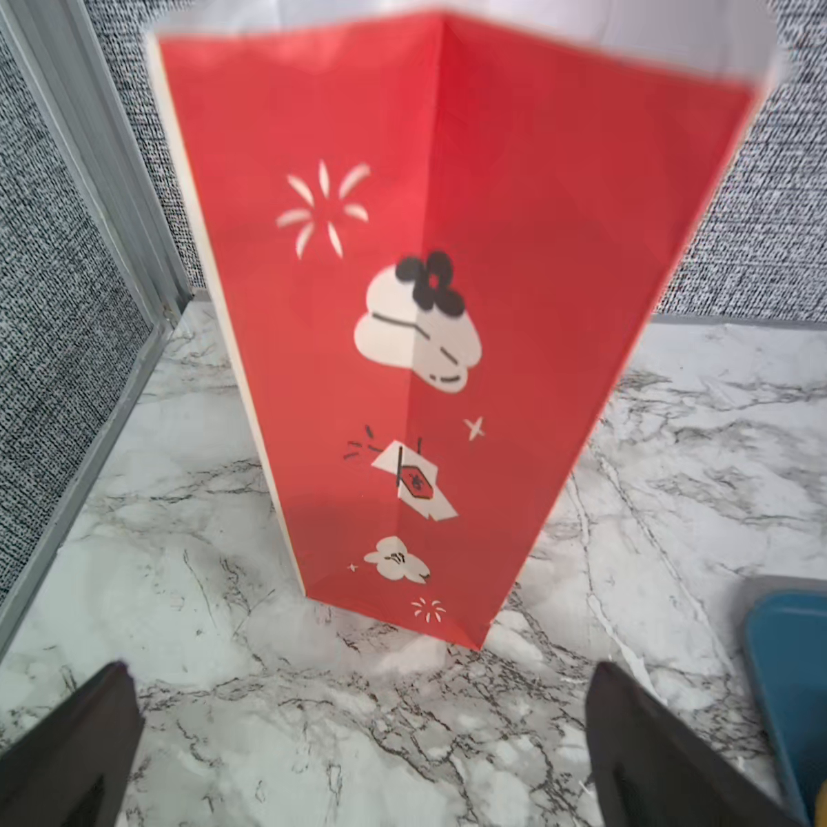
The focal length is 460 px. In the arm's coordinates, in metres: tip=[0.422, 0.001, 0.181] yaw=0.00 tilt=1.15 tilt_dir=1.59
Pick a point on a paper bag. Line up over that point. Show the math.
Paper bag: at (448, 174)
Spot straight below the gripper: (364, 761)
Error right in the picture ~ 0.023 m
Error up in the picture ~ 0.074 m
Picture right, in the arm's axes = (cos(yaw), sin(yaw)) = (cos(0.00), sin(0.00)) = (1.000, 0.000)
Picture up, in the arm's axes = (-sin(yaw), cos(yaw)) = (0.000, 1.000)
Move = error right * picture right + error up * picture up = 0.023 * (1.000, 0.000) + 0.074 * (0.000, 1.000) = (0.023, 0.074) m
New position = tip + move = (0.422, 0.001) + (0.023, 0.074) = (0.445, 0.075) m
Distance to move = sqrt(0.023**2 + 0.074**2) = 0.077 m
Lined up before the move (within 0.02 m)? 0.077 >= 0.02, so no
